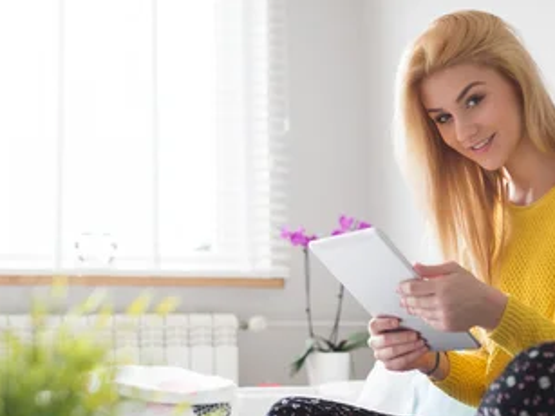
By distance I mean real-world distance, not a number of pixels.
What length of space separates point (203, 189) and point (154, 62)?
1.54 ft

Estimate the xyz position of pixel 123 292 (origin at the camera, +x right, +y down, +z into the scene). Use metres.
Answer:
(-0.50, 0.28, 3.31)

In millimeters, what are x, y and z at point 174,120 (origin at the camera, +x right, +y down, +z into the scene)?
(-362, -308, 3537)

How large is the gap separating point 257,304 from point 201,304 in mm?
210

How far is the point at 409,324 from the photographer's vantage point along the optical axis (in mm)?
1557

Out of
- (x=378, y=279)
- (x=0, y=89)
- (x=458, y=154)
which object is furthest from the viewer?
(x=0, y=89)

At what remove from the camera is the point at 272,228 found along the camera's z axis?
11.6ft

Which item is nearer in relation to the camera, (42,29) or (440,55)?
(440,55)

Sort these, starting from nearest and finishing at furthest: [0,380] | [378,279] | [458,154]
[0,380] → [378,279] → [458,154]

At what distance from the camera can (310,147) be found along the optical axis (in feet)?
12.1

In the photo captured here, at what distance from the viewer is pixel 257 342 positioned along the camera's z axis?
3473 millimetres

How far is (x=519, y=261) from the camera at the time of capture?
65.4 inches

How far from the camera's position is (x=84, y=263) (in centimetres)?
332

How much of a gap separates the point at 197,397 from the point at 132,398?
1549 mm

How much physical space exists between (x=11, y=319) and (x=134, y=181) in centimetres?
64

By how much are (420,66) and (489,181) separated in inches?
10.0

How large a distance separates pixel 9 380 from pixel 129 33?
2.98 m

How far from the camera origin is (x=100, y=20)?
3482mm

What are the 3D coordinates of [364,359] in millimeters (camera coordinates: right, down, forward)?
(309, 536, 3567)

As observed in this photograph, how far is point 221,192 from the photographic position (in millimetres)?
3501

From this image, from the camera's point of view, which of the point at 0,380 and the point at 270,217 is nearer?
the point at 0,380

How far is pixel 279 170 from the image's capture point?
3.58 meters

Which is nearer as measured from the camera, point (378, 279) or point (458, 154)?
point (378, 279)
